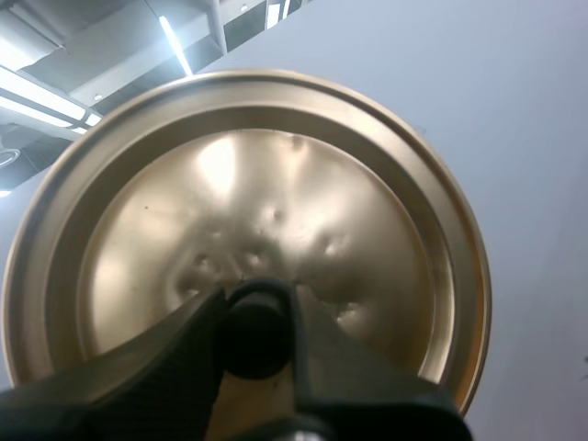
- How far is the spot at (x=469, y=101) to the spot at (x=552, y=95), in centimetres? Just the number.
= 11.7
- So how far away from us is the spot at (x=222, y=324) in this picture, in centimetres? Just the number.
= 11.5
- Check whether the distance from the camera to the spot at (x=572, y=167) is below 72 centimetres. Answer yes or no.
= yes
